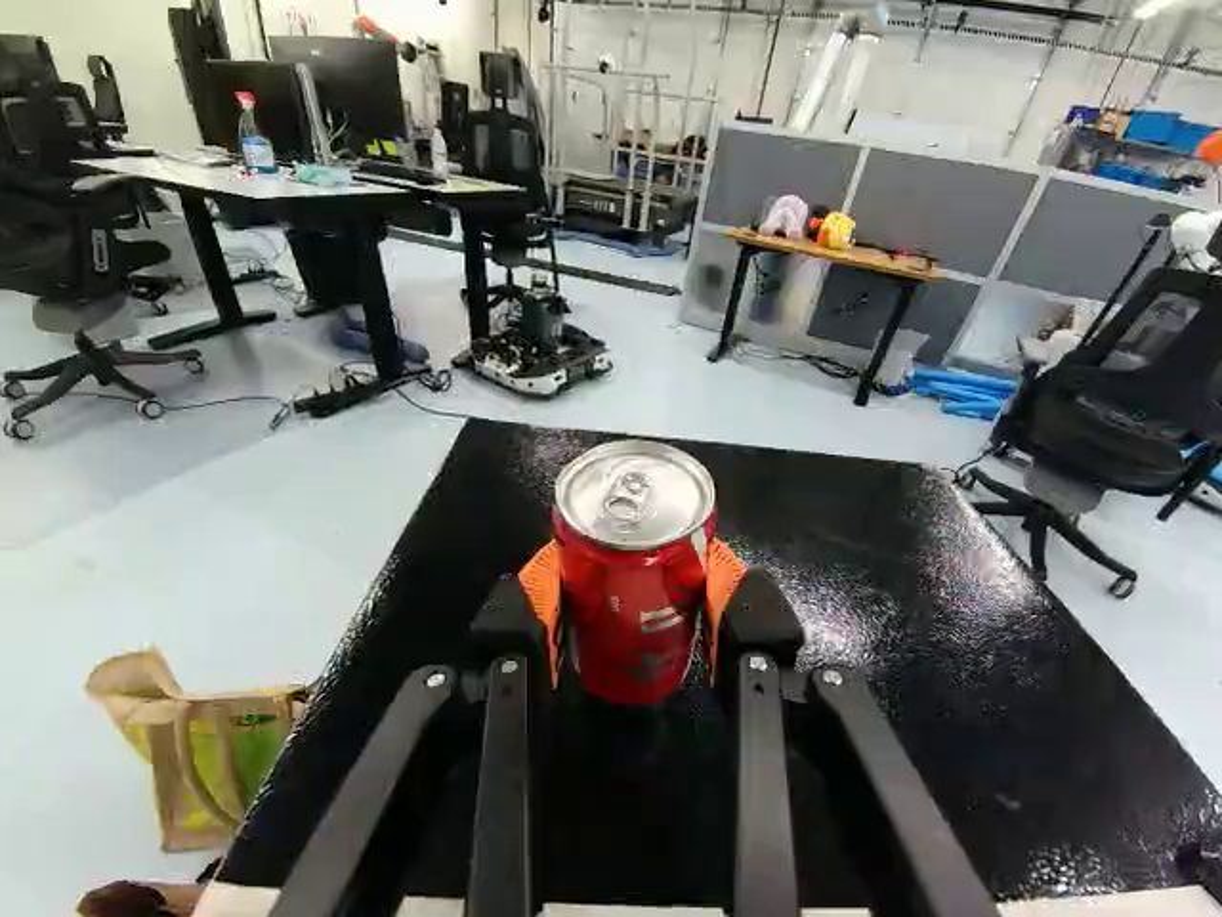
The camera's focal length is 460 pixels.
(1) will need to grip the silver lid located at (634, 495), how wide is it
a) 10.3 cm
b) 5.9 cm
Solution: b
